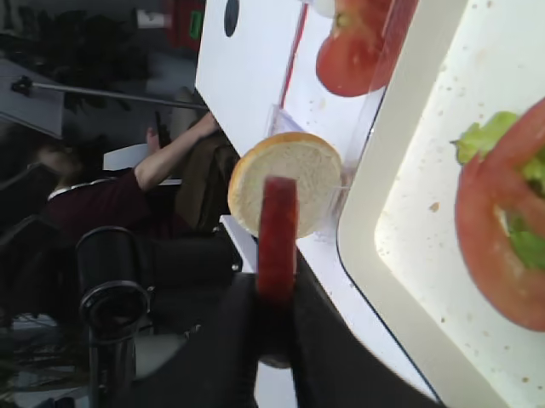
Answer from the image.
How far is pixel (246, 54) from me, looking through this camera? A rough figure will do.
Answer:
51 centimetres
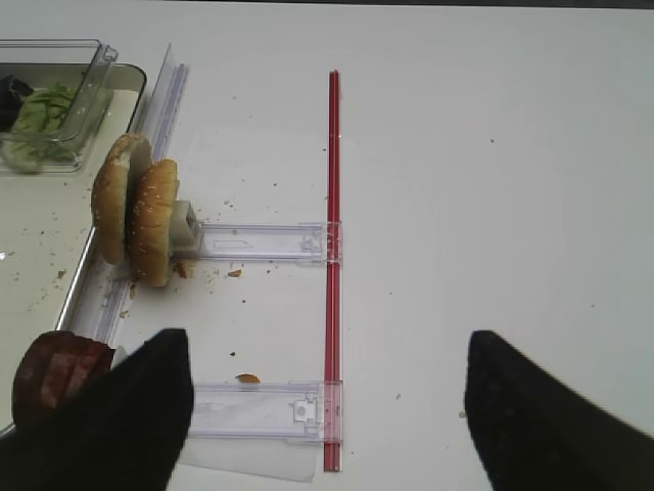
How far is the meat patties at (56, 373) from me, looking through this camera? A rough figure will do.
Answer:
28 centimetres
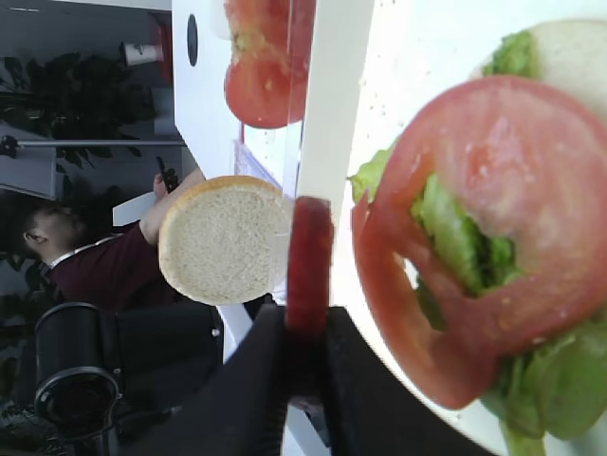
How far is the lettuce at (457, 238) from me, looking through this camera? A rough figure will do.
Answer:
12 centimetres
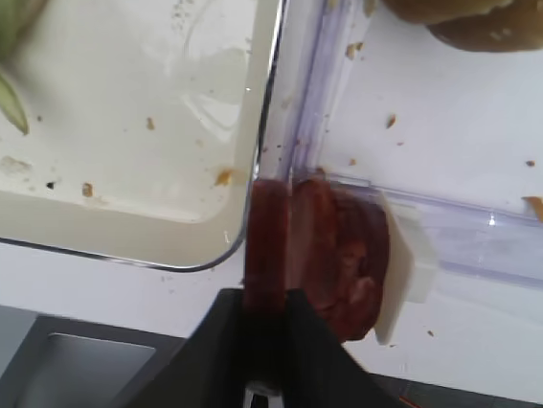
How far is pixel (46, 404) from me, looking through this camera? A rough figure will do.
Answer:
42 centimetres
